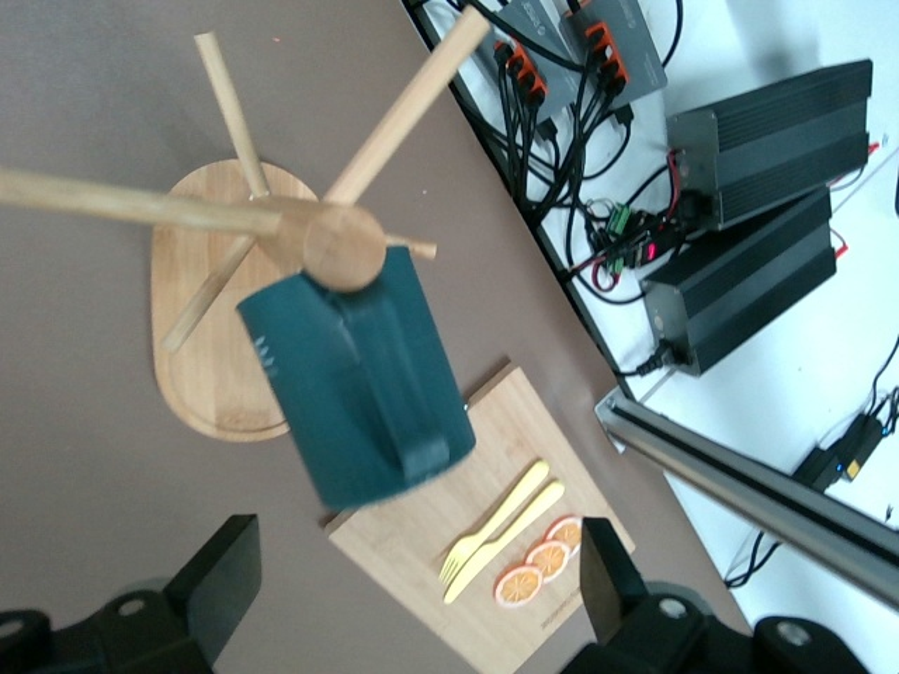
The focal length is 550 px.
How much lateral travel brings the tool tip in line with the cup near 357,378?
1.8 cm left.

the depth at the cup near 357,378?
Around 16.2 cm.

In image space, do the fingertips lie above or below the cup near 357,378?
Below.

